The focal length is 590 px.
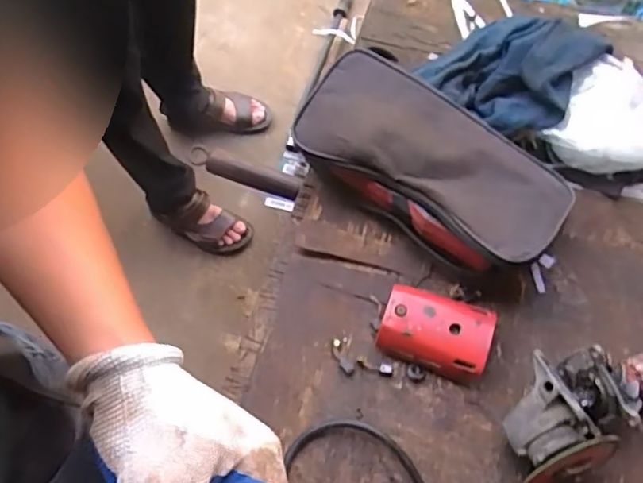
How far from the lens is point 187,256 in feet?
4.48

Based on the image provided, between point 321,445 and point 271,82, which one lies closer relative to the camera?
point 321,445

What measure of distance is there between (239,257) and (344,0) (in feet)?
2.58

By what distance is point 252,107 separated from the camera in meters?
1.52

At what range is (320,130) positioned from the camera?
498mm

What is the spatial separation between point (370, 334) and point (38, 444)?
27.2 centimetres

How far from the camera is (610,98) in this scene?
1.673 feet

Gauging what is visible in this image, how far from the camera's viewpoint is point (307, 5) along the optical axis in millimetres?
1681

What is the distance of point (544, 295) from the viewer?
1.651 feet

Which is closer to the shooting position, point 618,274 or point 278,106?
point 618,274

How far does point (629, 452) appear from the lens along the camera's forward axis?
45.3 cm

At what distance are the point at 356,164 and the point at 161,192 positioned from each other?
893 mm

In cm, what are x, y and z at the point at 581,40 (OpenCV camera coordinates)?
(22.5, -17.4, 51.5)

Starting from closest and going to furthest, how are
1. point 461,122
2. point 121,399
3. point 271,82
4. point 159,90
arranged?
1. point 121,399
2. point 461,122
3. point 159,90
4. point 271,82

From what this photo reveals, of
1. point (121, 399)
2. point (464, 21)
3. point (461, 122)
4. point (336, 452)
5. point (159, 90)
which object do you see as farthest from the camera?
point (159, 90)

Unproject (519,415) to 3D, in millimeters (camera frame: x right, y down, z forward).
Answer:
(142, 125, 428)

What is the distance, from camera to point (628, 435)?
0.46 meters

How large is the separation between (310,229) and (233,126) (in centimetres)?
103.9

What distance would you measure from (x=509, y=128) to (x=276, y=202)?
0.96 metres

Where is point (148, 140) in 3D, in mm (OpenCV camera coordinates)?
(-356, -208, 1222)

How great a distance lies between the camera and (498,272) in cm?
51.6

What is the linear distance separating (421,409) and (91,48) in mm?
827

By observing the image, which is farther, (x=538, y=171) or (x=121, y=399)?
(x=538, y=171)
